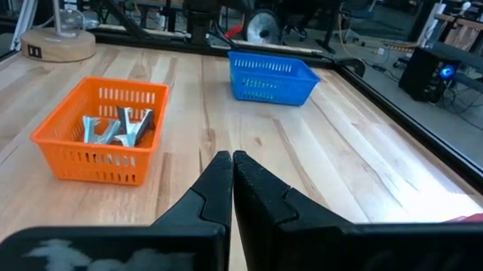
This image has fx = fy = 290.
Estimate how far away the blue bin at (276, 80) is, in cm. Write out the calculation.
Physical size ≈ 14.7 cm
Opposite edges: (230, 75), (316, 83)
Apparent size = √((316 − 230)² + (83 − 75)²) = 86 px
Distance from the camera = focal length × physical size / apparent size = 290 × 14.7 / 86 = 49.6 cm
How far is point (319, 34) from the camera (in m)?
4.468
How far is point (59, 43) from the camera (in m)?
0.550
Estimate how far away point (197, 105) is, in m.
0.476
